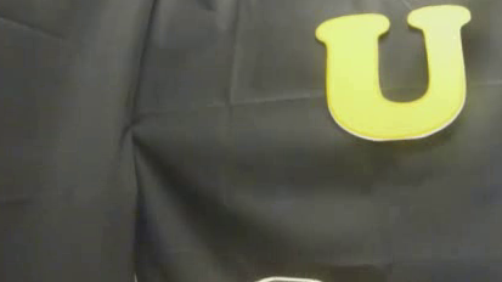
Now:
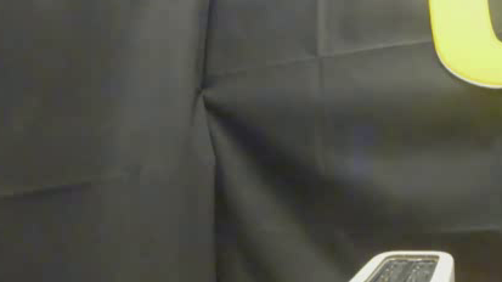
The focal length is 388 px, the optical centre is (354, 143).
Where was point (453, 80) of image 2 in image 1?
[341, 132]
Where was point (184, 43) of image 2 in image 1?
[117, 83]
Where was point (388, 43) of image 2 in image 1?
[289, 95]
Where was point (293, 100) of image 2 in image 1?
[205, 140]
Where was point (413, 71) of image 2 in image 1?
[308, 121]
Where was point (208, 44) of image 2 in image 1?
[139, 84]
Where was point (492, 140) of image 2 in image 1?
[371, 184]
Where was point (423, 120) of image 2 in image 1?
[311, 165]
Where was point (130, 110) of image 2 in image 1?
[67, 142]
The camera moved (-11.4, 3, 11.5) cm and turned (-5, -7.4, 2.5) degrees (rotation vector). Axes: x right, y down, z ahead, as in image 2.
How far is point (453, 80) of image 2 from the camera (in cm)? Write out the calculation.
In image 1: (341, 132)
Lens distortion: too large to triangulate
Depth ≈ 71.4 cm
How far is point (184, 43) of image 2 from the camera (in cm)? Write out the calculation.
In image 1: (117, 83)
Lens distortion: too large to triangulate
Depth ≈ 78.8 cm
